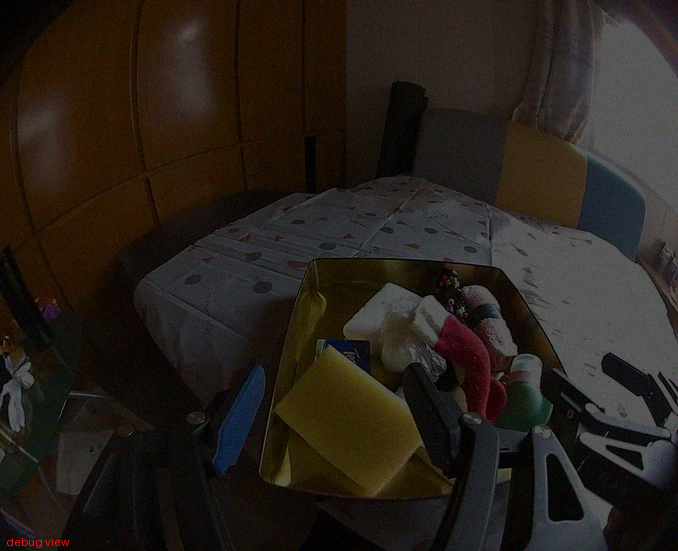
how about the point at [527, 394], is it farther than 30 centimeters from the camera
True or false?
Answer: false
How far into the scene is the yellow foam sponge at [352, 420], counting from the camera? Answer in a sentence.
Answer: From the viewpoint of this photo, the yellow foam sponge at [352, 420] is 16.8 centimeters away.
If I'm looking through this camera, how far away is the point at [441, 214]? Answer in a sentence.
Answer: The camera depth at the point at [441, 214] is 59.5 centimeters.
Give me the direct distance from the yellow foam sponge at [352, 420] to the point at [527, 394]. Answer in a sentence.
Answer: As the crow flies, the yellow foam sponge at [352, 420] to the point at [527, 394] is 15.3 centimeters.
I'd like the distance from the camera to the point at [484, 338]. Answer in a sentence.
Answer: The point at [484, 338] appears at a camera distance of 24.5 centimeters.
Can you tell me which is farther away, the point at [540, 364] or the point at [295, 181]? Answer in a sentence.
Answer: Of the point at [540, 364] and the point at [295, 181], the more distant from the viewpoint is the point at [295, 181].
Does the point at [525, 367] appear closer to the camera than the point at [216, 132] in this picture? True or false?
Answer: true
